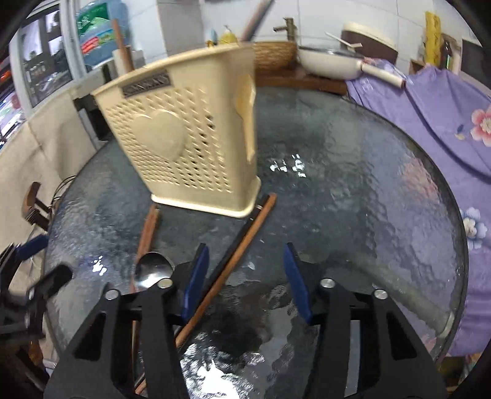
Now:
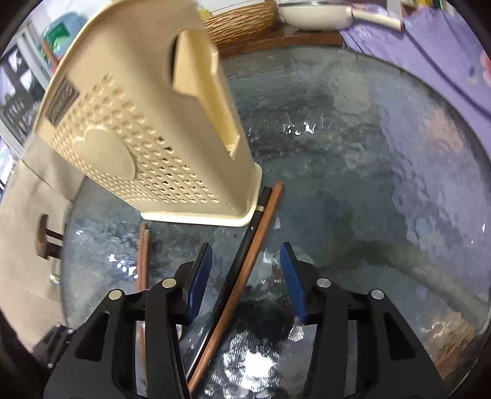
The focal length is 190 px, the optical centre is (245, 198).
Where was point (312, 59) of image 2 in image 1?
[315, 103]
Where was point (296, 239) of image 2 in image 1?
[279, 233]
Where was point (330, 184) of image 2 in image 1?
[310, 200]
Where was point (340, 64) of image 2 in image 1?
[338, 112]
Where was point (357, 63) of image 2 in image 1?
[353, 113]
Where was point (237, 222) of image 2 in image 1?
[237, 213]
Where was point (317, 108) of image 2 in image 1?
[310, 145]
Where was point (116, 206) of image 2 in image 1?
[122, 188]
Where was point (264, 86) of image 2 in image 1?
[270, 119]
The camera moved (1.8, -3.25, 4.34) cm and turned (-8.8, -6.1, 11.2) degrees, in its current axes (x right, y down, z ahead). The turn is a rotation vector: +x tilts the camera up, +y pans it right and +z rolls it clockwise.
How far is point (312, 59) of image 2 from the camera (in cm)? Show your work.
Match in image 1: (315, 103)
Lens distortion: too large to triangulate
Depth ~ 29.2 cm
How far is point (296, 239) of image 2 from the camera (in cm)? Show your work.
Match in image 1: (279, 233)
Lens distortion: small
With the camera's turn undone = (279, 233) rotated by (8.8, 6.1, -11.2) degrees = (303, 195)
Parallax in y = 195 - 239 = -44 px
Pixels from centre = 195 - 198 = -3 px
Depth = (focal length * move down - pixels from centre * move ahead) / parallax = (190 * (-3.25) - (-3) * 4.34) / (-44) = (-617.5 - (-13.02)) / (-44) = -604.48 / (-44) = 13.7 cm
